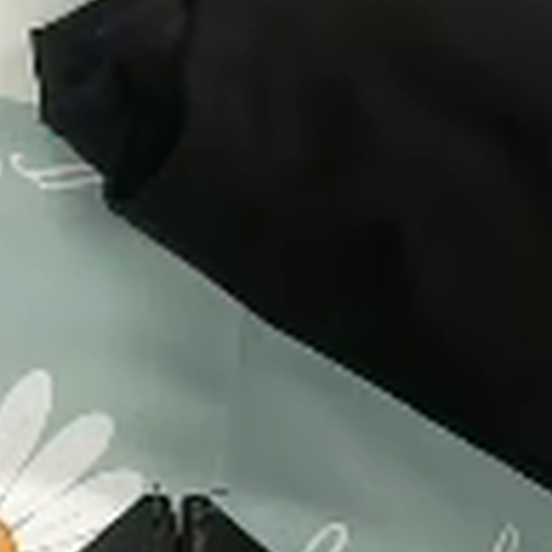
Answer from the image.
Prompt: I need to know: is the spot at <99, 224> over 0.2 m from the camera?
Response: Yep

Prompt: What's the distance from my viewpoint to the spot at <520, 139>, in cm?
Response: 43.5

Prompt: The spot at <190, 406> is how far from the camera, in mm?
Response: 401

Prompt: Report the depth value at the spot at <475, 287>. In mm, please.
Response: 425

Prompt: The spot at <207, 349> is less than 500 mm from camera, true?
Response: Yep

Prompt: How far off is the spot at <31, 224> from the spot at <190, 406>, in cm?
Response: 7.1

